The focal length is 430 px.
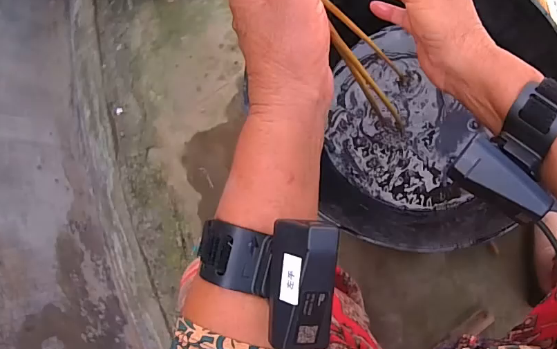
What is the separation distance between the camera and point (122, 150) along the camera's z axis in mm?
836

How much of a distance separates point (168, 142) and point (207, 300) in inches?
25.05

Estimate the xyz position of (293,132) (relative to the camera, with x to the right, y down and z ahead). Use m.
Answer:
(0.008, -0.023, 0.235)

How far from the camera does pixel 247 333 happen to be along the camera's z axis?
23.4 cm

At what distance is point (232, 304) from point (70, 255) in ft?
1.873

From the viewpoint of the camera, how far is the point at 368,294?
70.9cm

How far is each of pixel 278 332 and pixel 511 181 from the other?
171 mm

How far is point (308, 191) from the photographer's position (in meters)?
0.253

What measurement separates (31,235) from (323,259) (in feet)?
1.941

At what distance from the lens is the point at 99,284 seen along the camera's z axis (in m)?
0.718

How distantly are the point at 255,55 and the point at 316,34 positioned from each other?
3.5cm

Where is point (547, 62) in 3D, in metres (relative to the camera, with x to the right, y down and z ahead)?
(0.371, -0.177, 0.509)

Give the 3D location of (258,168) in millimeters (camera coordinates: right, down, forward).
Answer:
(-11, -3, 235)

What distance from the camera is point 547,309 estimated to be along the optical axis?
32.1 cm

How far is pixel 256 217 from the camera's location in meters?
0.235

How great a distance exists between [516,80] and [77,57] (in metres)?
0.891

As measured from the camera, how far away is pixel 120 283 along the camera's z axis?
0.774 meters

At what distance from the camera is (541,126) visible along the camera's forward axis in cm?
22.8
